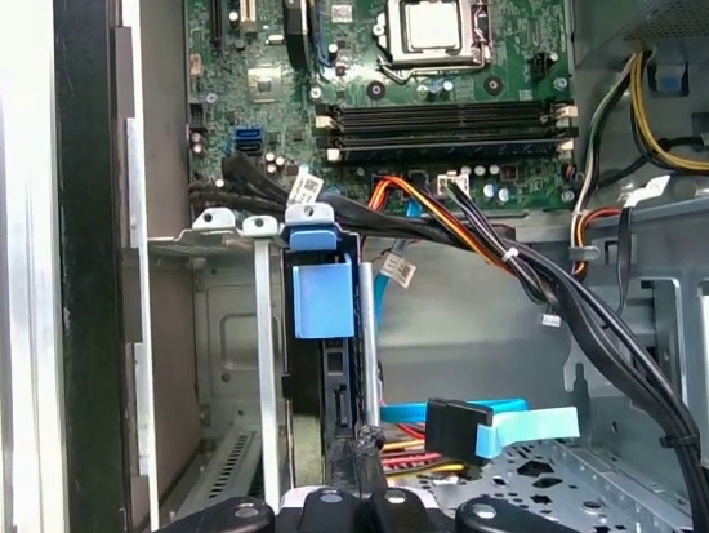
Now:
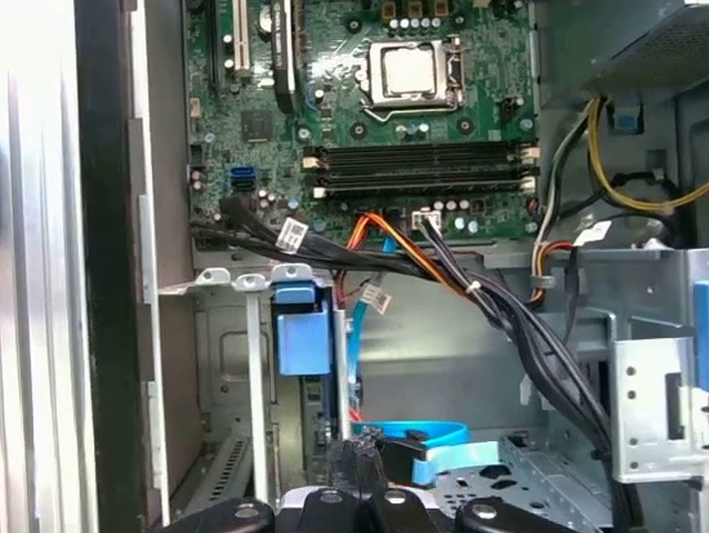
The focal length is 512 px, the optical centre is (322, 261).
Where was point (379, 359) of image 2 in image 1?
[399, 345]
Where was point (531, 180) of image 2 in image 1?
[569, 140]
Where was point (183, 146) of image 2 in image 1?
[182, 104]
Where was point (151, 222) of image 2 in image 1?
[141, 150]
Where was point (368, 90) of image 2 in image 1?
[386, 47]
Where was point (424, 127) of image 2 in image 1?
[448, 86]
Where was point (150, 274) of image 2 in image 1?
[138, 211]
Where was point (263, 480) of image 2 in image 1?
[274, 474]
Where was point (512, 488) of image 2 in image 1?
[558, 486]
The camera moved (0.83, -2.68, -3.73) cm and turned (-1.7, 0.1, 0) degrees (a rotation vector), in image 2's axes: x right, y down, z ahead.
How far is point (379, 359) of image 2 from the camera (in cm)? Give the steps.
In image 1: (399, 345)
Lens distortion: small
With the camera's turn undone = (399, 345) rotated by (1.7, -0.1, 0) degrees = (398, 329)
Parallax in y = 329 - 359 = -30 px
Pixels from centre = 329 - 261 = 68 px
Depth = (focal length · move down - pixels from centre · move ahead) / parallax = (512 · (-2.68) - 68 · (-3.73)) / (-30) = (-1372.16 - (-253.64)) / (-30) = -1118.52 / (-30) = 37.3 cm
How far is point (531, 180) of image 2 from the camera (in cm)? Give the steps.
In image 1: (569, 140)
Lens distortion: small
With the camera's turn undone = (569, 140) rotated by (1.7, -0.1, 0) degrees = (570, 124)
Parallax in y = 124 - 180 = -56 px
Pixels from centre = 124 - 261 = -137 px
Depth = (focal length · move down - pixels from centre · move ahead) / parallax = (512 · (-2.68) - (-137) · (-3.73)) / (-56) = (-1372.16 - 511.01) / (-56) = -1883.17 / (-56) = 33.6 cm
